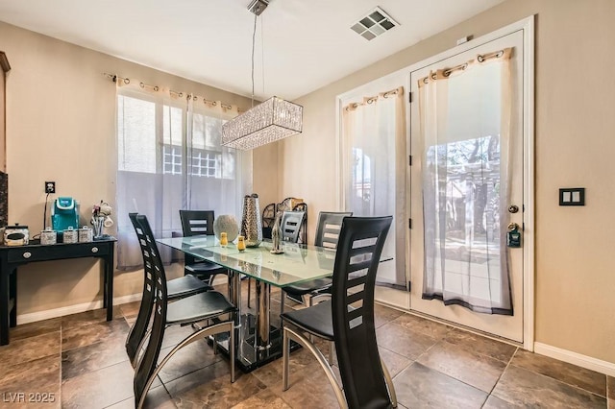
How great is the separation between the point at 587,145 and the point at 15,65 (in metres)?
4.79

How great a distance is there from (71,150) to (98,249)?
43.2 inches

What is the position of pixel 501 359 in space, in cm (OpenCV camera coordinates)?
(141, 113, 201)

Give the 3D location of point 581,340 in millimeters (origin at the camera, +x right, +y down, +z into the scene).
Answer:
(1910, 947, 1925)

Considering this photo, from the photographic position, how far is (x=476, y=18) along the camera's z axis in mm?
2422

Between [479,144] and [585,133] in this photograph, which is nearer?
[585,133]

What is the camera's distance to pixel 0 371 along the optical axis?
6.03 feet

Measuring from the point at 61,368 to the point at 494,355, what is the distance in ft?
10.1

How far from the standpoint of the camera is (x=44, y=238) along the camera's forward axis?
2.42m

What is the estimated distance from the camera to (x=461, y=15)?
2428mm

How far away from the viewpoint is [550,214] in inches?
81.1

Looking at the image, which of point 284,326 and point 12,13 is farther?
point 12,13

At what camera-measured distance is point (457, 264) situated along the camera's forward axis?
2.47 meters

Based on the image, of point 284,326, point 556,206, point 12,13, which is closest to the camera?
point 284,326

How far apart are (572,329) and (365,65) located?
3.10 m

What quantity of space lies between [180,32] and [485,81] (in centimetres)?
282

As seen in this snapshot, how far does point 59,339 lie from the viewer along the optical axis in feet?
7.48

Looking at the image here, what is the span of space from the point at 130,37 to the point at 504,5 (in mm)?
3411

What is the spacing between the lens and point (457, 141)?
248cm

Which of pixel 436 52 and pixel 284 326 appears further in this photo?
pixel 436 52

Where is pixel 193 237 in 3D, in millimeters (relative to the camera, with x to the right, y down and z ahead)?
(-1204, 351, 2924)

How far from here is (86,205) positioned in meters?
2.93

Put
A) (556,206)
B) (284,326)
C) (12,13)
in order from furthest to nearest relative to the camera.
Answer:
(12,13)
(556,206)
(284,326)
